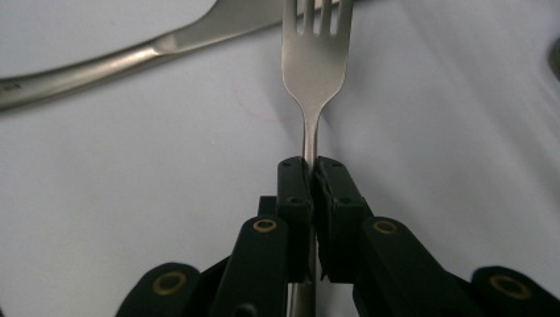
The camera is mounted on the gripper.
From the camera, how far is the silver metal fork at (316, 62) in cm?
9.9 cm.

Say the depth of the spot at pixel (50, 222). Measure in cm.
13.8 cm.

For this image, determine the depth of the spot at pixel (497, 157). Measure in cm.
11.7 cm.

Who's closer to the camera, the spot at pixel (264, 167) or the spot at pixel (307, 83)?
The spot at pixel (307, 83).

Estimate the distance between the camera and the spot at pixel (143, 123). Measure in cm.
13.3 cm.

